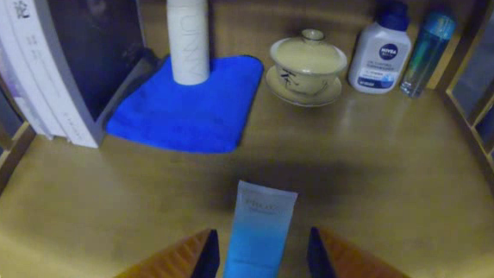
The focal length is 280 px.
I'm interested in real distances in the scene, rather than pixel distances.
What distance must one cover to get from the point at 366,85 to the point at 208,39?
8.03 inches

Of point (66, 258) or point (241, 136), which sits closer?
point (66, 258)

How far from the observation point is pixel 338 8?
264 mm

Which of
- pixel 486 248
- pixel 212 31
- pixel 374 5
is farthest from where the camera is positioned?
pixel 212 31

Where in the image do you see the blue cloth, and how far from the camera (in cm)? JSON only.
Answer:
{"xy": [189, 106], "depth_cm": 27.0}

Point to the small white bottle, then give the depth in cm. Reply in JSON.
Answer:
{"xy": [379, 54], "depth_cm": 27.1}

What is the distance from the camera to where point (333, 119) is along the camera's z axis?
11.34 inches

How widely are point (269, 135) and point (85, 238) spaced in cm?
20.3

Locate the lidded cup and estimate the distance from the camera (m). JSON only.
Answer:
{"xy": [307, 67], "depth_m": 0.255}

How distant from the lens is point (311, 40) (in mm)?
261

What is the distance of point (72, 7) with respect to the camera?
17.0cm

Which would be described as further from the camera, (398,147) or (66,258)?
(398,147)

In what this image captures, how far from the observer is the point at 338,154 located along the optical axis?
0.254m

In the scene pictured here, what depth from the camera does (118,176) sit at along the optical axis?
23.0cm

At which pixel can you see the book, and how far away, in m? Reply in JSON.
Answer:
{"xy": [79, 11], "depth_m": 0.183}

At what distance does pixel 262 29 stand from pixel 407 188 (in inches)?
9.89

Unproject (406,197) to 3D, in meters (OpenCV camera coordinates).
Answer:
(0.141, 0.063, 0.215)

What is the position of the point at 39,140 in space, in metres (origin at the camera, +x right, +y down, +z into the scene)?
(-0.242, 0.007, 0.253)

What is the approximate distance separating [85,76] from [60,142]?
0.094m

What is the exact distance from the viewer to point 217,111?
264 millimetres

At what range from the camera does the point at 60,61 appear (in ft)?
0.590
